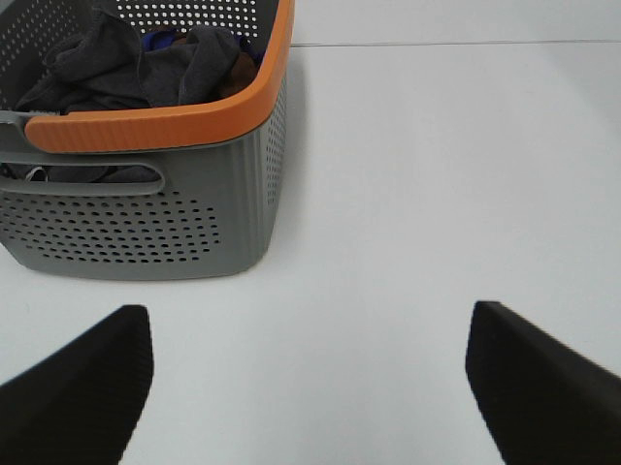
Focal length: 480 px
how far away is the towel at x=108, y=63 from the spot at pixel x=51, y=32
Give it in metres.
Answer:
0.112 m
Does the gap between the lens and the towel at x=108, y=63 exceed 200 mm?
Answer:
yep
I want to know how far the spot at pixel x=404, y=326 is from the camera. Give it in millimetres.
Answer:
400 mm
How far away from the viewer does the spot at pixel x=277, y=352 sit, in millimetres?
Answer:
385 mm
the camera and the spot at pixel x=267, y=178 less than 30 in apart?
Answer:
yep
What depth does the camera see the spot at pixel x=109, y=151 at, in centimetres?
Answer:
29.2 cm
